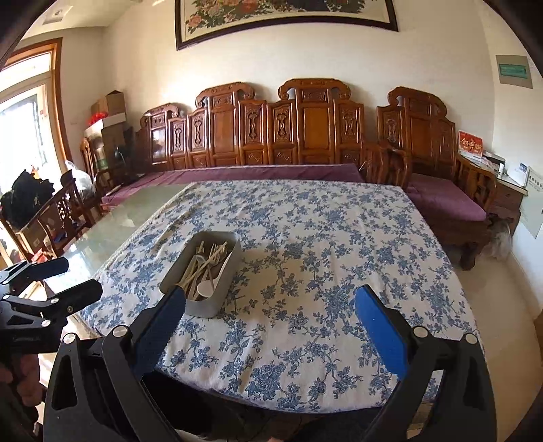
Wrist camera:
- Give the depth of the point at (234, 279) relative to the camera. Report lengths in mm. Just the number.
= 437
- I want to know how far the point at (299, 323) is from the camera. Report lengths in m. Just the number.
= 0.338
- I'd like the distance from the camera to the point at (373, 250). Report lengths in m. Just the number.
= 0.473
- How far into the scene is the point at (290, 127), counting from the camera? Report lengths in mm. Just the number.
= 1366
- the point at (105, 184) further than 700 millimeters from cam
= yep
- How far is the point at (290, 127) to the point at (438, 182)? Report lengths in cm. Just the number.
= 112.2
